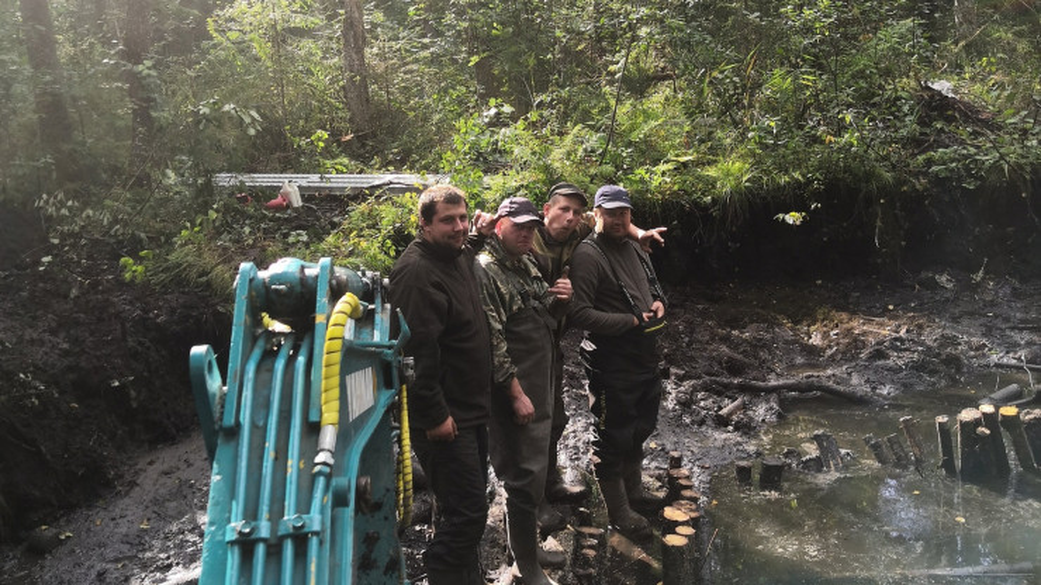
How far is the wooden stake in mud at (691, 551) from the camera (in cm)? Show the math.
Opposite edges: (677, 526), (694, 567)
Physical size ~ 27.0 cm
Apparent size = sqrt((694 - 677)**2 + (567 - 526)**2) = 44 px
Focal length ~ 770 px
Distance from the camera = focal length * physical size / apparent size = 770 * 27.0 / 44 = 472.5 cm
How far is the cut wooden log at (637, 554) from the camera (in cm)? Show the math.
Opposite edges: (607, 536), (662, 570)
Physical size ~ 39.5 cm
Apparent size = sqrt((662 - 607)**2 + (570 - 536)**2) = 65 px
Distance from the camera = focal length * physical size / apparent size = 770 * 39.5 / 65 = 467.9 cm
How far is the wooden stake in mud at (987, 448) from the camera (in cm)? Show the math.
Opposite edges: (983, 426), (989, 476)
Physical size ~ 37.1 cm
Apparent size = sqrt((989 - 983)**2 + (476 - 426)**2) = 50 px
Distance from the camera = focal length * physical size / apparent size = 770 * 37.1 / 50 = 571.3 cm
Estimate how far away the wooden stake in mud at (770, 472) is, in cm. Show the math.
Opposite edges: (773, 458), (773, 490)
Physical size ~ 23.6 cm
Apparent size = 490 - 458 = 32 px
Distance from the camera = focal length * physical size / apparent size = 770 * 23.6 / 32 = 567.9 cm
